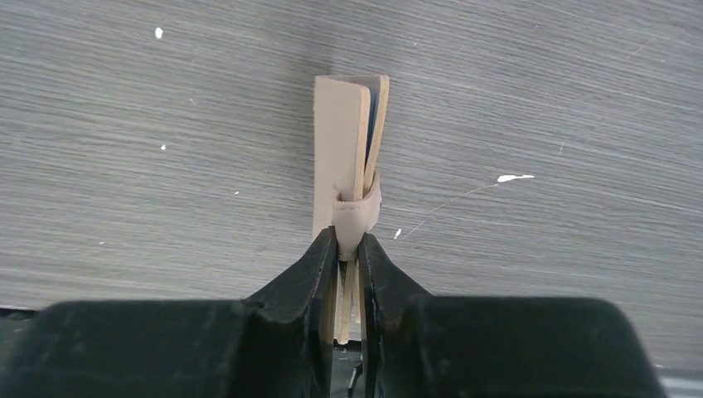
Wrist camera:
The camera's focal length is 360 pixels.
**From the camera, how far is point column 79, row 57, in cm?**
18.9

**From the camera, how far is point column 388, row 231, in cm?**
25.0

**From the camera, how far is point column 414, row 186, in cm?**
24.1

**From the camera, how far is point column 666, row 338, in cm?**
32.9

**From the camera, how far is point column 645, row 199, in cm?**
26.9

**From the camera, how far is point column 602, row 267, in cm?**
28.8

